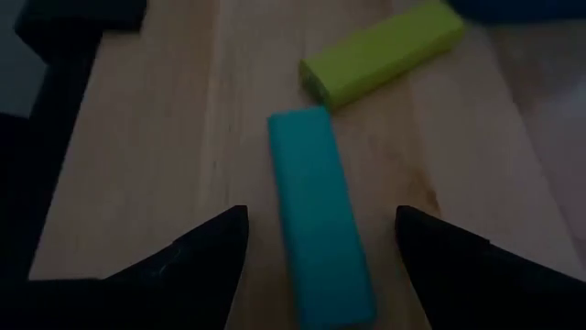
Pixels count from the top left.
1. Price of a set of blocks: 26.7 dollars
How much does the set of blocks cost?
26.7 dollars
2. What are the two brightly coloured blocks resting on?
They are resting on a light wooden surface.
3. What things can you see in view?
I can see a teal block, a yellow-green block, a wooden surface, my two dark gripper fingers, and some dark objects at the edges.
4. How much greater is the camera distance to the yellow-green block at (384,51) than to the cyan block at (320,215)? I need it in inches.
1.2 inches
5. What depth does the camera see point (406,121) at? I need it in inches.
5.0 inches
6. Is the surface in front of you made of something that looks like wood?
Yes, it looks like wood.
